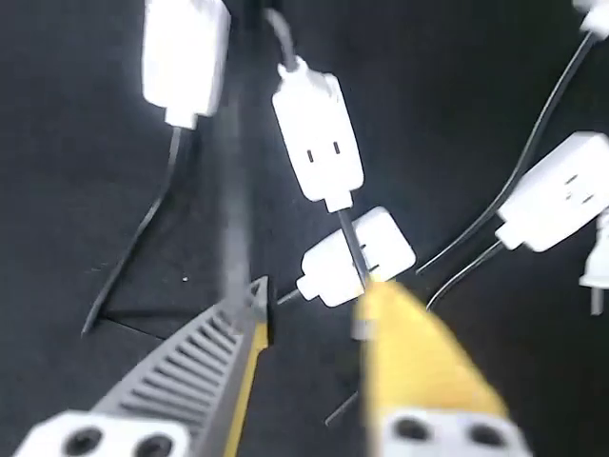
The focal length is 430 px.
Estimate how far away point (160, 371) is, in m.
0.089
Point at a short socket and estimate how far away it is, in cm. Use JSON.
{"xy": [363, 254], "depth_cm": 20.1}
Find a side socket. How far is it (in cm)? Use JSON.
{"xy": [558, 196], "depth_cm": 19.0}
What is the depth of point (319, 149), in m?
0.188
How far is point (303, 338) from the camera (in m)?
0.241
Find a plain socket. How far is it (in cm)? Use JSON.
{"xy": [184, 57], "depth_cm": 18.4}
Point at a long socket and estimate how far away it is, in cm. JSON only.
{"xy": [318, 144], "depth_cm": 18.7}
